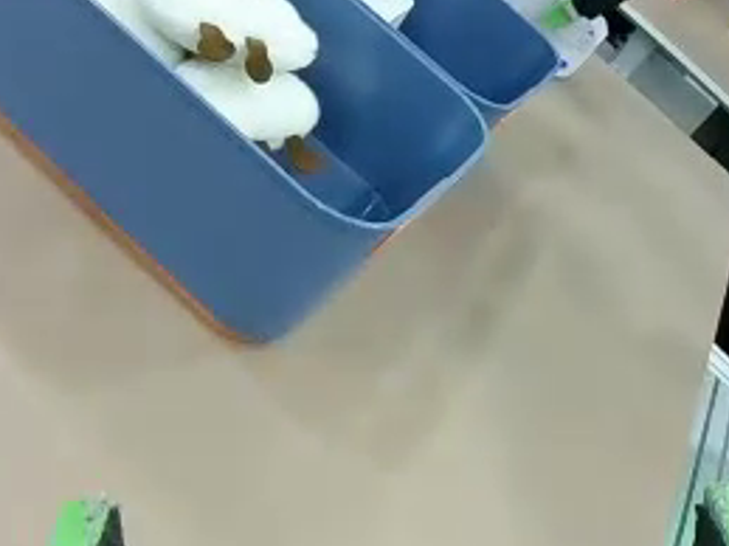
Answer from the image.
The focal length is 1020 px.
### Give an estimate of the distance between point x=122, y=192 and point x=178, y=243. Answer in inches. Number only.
1.4

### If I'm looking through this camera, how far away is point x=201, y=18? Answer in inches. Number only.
20.1

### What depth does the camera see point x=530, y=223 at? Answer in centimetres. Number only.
74.4

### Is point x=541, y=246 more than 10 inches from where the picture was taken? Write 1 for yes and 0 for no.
1

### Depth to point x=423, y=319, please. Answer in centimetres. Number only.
58.5

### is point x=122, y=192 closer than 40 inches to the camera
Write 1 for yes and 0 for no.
1

